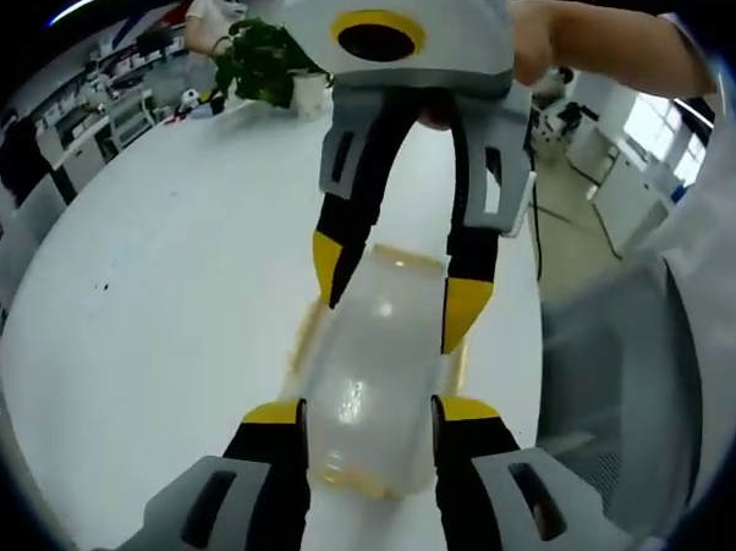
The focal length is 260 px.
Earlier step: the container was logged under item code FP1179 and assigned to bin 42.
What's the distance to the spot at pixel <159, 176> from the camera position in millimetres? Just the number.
389
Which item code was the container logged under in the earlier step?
Item code FP1179.
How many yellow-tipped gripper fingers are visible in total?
Four gripper fingers.
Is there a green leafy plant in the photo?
Yes, a green leafy plant is visible.
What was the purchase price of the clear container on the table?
The photo cannot tell.
